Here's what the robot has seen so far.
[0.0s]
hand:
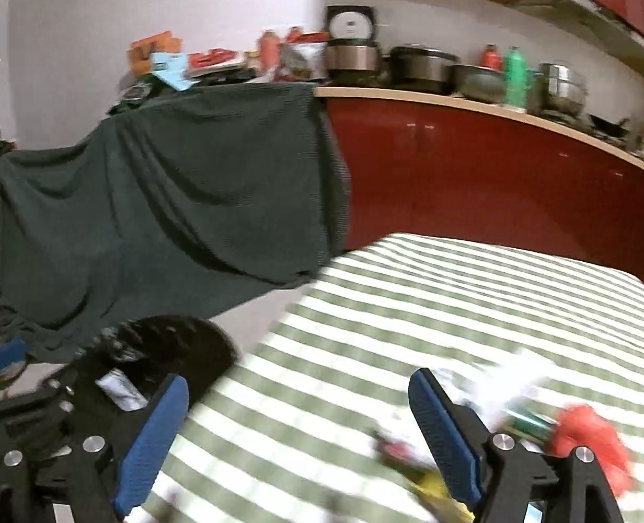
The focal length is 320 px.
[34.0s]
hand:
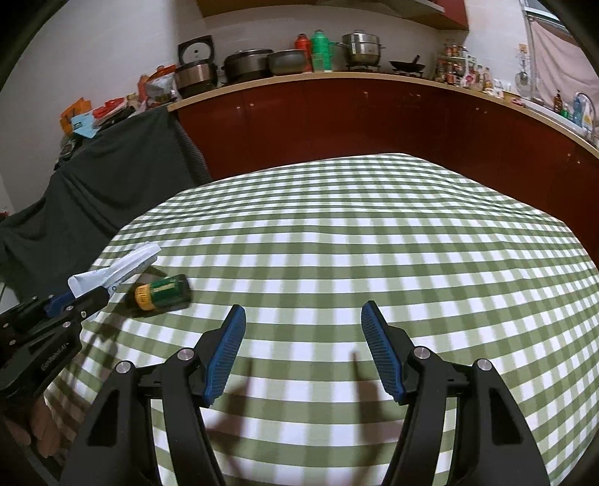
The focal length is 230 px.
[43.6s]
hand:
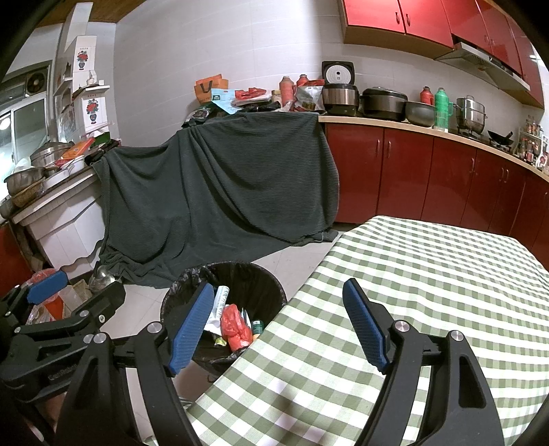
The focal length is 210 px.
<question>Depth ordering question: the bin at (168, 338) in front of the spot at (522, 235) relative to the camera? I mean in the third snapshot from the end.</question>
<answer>Yes</answer>
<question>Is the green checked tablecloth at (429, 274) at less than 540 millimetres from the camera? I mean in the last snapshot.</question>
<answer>Yes</answer>
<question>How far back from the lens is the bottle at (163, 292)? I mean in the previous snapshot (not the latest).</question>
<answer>Roughly 164 millimetres.</answer>
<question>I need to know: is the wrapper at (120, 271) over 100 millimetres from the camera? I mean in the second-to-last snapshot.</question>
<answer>Yes</answer>
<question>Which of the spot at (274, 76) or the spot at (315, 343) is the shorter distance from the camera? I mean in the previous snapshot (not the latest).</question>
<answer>The spot at (315, 343) is nearer the lens.</answer>
